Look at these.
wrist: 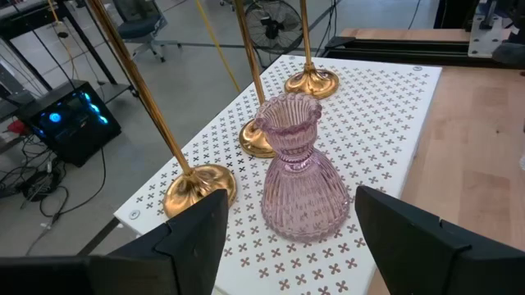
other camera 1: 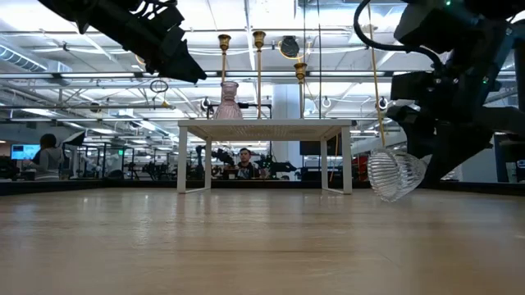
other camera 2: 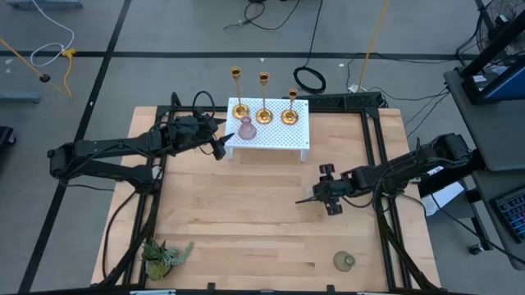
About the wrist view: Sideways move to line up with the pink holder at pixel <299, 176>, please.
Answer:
Right by 1.2 centimeters.
